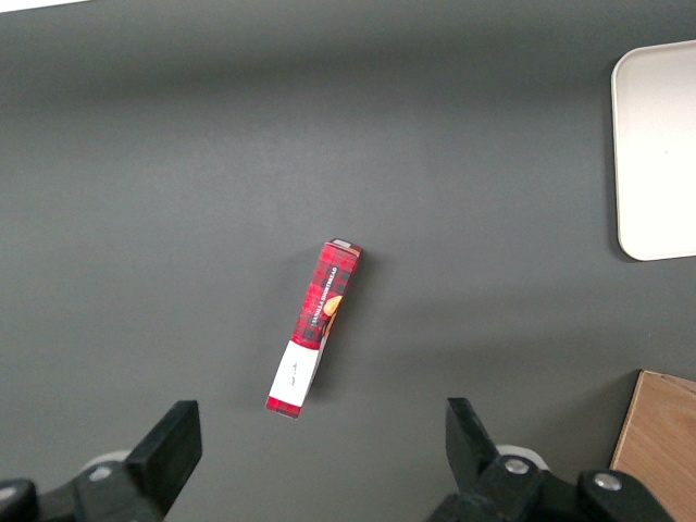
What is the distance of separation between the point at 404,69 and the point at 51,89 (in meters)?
0.46

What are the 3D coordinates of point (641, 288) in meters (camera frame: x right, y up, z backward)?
(0.380, -0.029, -0.550)

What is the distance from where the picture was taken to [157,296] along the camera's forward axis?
0.57 metres

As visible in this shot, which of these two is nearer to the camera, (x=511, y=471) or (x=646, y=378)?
(x=511, y=471)

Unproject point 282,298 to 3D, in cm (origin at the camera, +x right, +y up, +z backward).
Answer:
(-9.3, -4.3, -56.9)

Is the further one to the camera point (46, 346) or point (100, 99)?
point (46, 346)

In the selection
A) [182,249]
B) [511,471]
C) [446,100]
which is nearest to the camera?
[511,471]

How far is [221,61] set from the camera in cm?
53.8

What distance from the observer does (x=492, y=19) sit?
0.52 m

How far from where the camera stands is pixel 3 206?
0.52 metres

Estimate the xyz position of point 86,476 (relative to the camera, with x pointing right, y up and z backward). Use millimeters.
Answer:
(-61, -49, -97)

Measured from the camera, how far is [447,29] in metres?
0.52

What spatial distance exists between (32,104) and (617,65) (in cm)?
74.8

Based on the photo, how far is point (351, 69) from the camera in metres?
0.53

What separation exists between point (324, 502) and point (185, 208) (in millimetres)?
457

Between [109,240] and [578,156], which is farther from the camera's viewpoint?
[109,240]

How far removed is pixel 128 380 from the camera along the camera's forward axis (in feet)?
1.93

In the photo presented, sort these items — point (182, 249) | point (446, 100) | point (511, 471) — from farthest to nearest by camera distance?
point (182, 249) > point (446, 100) > point (511, 471)

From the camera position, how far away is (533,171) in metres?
0.54

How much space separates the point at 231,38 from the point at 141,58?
0.391ft

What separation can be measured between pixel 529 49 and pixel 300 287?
0.42m

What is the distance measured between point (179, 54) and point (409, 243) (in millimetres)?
383

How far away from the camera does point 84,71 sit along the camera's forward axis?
545 millimetres
